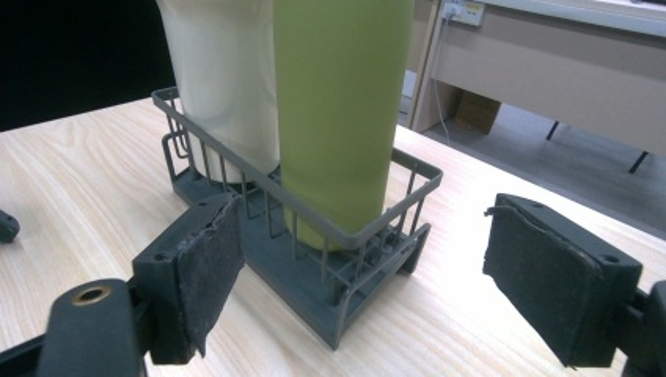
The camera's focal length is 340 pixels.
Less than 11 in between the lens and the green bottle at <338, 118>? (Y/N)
Y
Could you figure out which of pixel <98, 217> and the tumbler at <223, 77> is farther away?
pixel <98, 217>
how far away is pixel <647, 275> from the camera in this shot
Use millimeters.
approx. 304 mm
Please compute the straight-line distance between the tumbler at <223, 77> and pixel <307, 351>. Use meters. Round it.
approx. 0.19 m
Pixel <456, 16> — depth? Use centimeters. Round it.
approx. 144 cm
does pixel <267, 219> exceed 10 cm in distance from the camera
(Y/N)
Y
